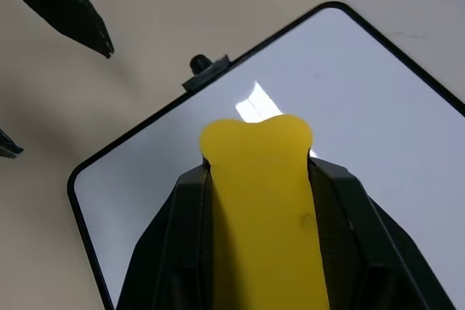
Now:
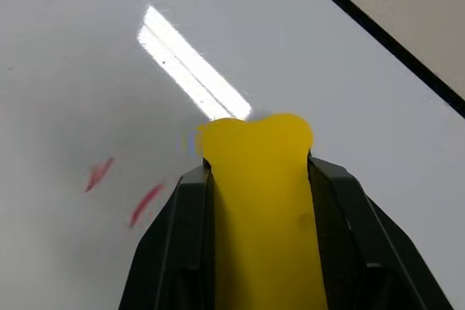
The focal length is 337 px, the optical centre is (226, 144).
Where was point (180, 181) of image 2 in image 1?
on the gripper
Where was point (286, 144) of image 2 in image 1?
moved
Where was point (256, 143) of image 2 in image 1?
moved
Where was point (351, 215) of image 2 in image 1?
on the gripper
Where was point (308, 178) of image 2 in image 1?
on the gripper
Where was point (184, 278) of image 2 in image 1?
on the gripper
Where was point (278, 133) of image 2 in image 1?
moved
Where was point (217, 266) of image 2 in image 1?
on the gripper
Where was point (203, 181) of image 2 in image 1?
on the gripper
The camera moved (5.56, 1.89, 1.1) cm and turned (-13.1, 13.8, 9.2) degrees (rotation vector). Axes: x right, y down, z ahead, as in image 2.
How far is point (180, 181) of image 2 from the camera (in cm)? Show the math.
Same point in image 1: it moves with the camera, so can't triangulate
Estimated depth ≈ 8.5 cm
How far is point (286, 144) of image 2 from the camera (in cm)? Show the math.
Same point in image 1: it moved, so can't triangulate
Estimated depth ≈ 9.8 cm
